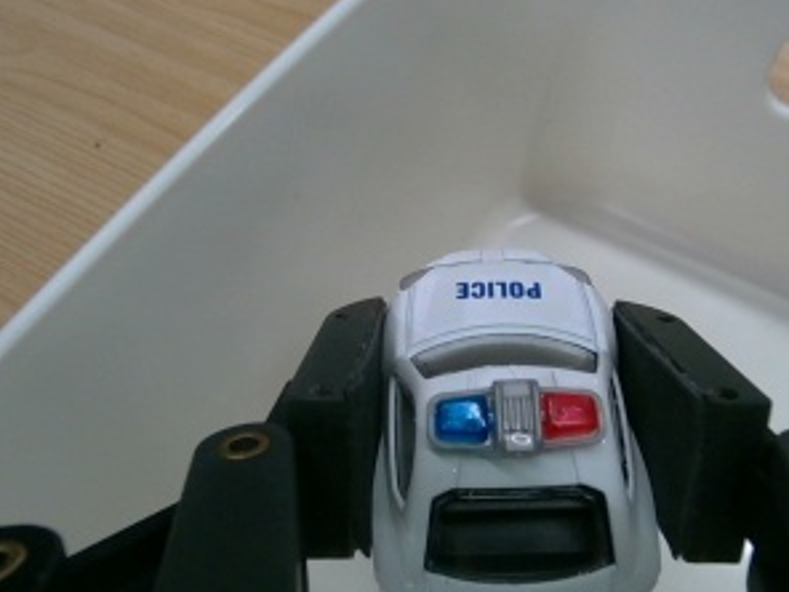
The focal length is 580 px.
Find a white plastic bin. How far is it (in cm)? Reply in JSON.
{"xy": [566, 126], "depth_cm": 16.1}
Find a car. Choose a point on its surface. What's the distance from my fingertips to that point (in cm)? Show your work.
Where the fingertips would meet: at (495, 347), depth ~ 11.2 cm
Car: at (515, 526), depth ~ 7.6 cm
Ahead = object depth - fingertip depth = 7.6 - 11.2 = -3.6 cm
Right of the fingertips ~ 0.0 cm
Down from the fingertips ~ 2.1 cm
Total distance = sqrt(ahead**2 + right**2 + down**2) = sqrt((-3.6)**2 + 0.0**2 + 2.1**2) = 4.2 cm
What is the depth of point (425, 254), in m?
0.162
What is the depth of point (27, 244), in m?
0.211
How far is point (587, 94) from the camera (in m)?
0.151
